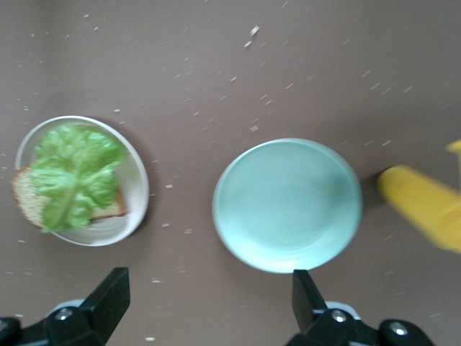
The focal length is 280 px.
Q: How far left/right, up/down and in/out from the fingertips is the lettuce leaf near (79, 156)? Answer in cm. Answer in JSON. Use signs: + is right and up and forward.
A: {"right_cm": -19.9, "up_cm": 5.8, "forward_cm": 23.0}
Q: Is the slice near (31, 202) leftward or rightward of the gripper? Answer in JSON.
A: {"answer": "left"}
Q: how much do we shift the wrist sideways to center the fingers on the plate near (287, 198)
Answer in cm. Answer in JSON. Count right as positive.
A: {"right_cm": 9.1}
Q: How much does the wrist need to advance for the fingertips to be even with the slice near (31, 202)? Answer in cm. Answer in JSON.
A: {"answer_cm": 24.3}
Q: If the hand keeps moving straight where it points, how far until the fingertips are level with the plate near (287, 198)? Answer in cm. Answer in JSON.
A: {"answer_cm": 23.7}
